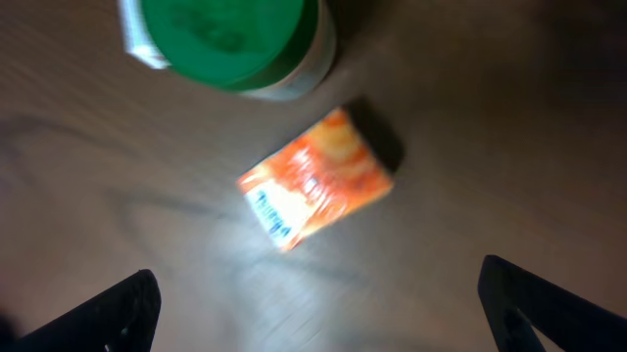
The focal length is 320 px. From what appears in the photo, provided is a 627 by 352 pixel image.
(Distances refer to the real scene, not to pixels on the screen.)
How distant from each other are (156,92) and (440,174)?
19.2 cm

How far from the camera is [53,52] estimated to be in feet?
0.746

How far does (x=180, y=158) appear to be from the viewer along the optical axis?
21.9 centimetres

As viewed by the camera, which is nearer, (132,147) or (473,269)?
(473,269)

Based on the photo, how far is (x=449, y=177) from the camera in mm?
185

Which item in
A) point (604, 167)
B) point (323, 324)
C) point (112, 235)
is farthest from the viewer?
point (112, 235)

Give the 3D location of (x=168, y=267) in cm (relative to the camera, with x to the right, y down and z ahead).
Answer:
(-10.4, 6.8, 23.3)

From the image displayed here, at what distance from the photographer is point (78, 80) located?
227 millimetres

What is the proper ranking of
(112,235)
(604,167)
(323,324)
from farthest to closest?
(112,235)
(323,324)
(604,167)

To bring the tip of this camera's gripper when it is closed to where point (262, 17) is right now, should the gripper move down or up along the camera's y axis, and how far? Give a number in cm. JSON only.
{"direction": "up", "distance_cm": 9.1}

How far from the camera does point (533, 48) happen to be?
16.7 cm

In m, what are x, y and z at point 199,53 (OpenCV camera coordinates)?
(-0.042, -0.045, 0.118)

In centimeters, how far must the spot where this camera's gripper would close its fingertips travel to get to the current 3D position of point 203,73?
8.7

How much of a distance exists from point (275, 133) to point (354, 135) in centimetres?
5.6

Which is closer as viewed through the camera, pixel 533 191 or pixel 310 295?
pixel 533 191

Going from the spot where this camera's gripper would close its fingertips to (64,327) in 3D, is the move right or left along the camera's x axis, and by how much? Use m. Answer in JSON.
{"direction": "left", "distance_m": 0.050}

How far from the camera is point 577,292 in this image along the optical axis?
0.590ft

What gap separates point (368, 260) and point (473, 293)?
0.214ft

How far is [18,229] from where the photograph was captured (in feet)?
0.845

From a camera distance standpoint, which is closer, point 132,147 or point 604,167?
point 604,167

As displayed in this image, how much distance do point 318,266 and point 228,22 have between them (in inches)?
6.04

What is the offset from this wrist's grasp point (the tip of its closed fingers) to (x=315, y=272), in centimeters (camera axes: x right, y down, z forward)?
(0.4, 3.0, 11.6)

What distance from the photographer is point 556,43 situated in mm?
165

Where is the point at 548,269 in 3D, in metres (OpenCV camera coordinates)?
(0.137, 0.055, 0.181)

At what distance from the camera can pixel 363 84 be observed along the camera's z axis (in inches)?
7.37

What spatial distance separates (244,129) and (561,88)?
182mm
